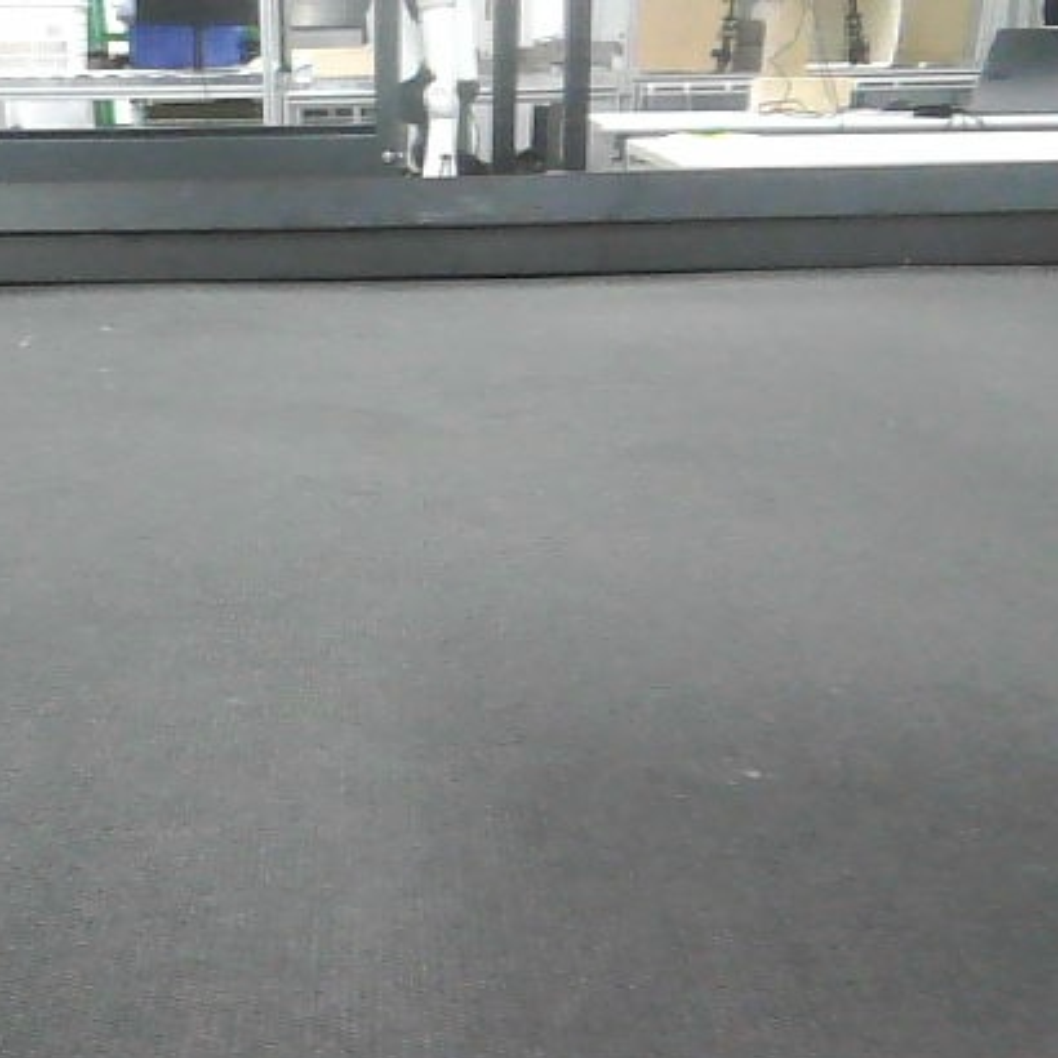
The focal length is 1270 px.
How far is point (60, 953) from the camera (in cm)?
28.9
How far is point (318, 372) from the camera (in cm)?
77.6
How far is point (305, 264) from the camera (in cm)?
104.6
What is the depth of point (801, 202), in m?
1.015
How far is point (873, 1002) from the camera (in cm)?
26.6
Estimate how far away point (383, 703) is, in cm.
39.8
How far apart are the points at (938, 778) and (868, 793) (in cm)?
2.2
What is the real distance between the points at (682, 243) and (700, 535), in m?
0.586
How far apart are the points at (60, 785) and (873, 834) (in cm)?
21.7
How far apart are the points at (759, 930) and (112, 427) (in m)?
0.478
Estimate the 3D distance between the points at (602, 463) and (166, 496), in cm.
20.7
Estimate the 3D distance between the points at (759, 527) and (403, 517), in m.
0.149
